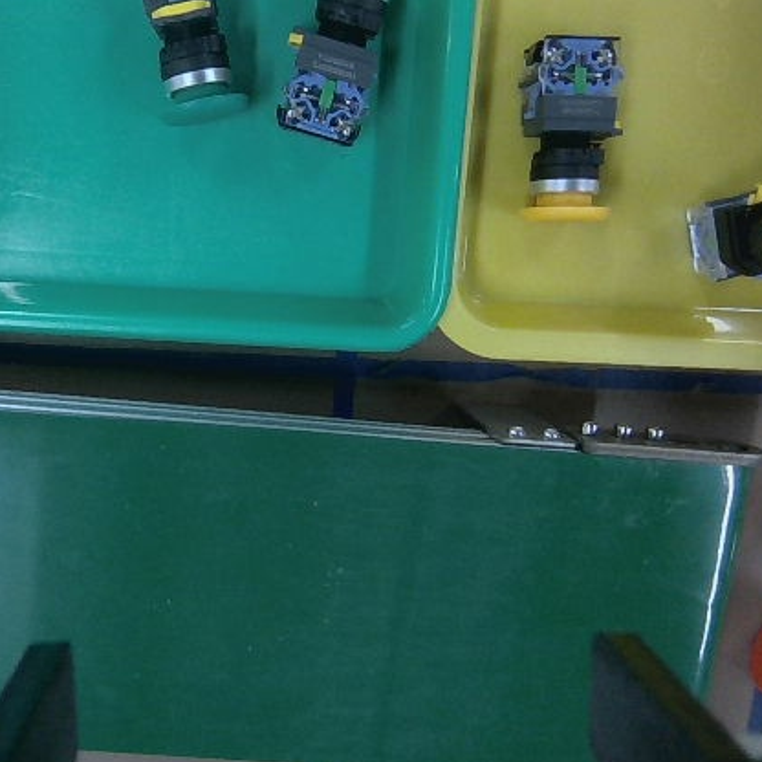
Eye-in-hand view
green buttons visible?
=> yes
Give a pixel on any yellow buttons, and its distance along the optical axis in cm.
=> <568, 114>, 36.3cm
